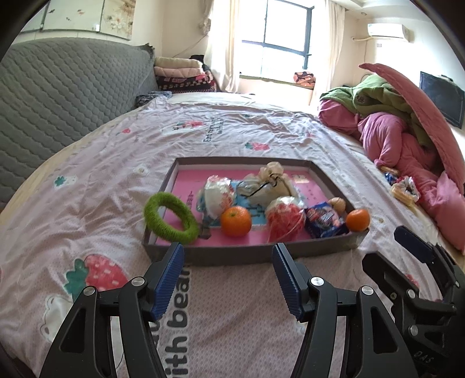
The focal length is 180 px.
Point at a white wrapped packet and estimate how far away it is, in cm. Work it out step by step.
Location: (218, 196)
Edge pixels: (203, 188), (231, 205)
Apparent size = √((231 − 203)² + (205 − 188)²) = 33 px
True size ≈ 4.3 cm
Distance = focal length × true size / apparent size = 180 × 4.3 / 33 = 23.5 cm
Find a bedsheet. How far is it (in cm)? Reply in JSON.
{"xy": [232, 291], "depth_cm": 17.2}
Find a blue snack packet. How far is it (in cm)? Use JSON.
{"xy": [324, 222], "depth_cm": 21.2}
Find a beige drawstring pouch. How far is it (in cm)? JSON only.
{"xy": [270, 186], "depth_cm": 25.7}
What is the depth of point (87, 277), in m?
0.151
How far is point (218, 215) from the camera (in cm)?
22.7
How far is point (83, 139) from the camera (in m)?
0.519
